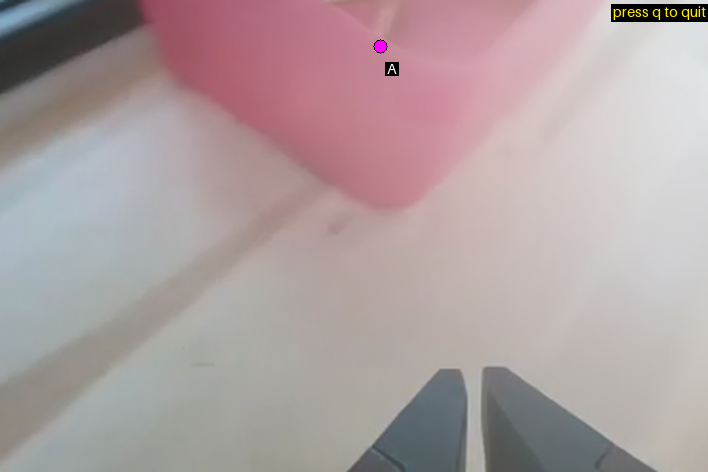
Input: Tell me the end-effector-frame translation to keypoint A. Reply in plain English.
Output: Travel 0.8 inches left, 2.3 inches up and 2.3 inches forward.
